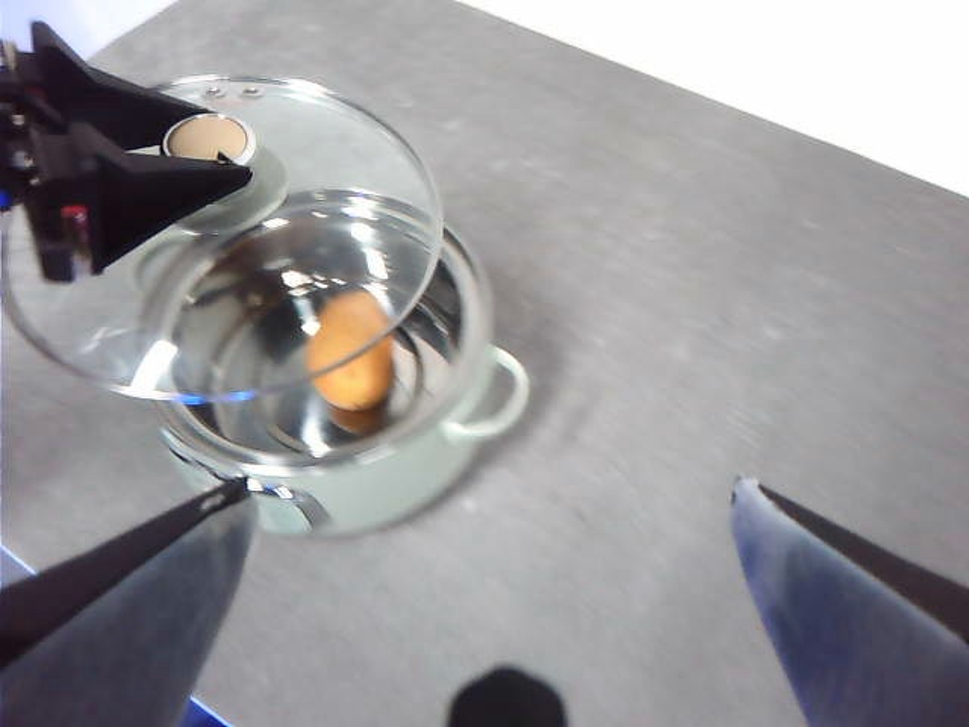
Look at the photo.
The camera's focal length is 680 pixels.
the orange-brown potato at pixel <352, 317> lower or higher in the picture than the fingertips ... higher
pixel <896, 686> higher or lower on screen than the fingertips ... lower
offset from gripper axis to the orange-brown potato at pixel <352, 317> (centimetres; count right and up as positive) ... [-10.5, -7.9]
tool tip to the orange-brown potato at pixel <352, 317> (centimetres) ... 38.7
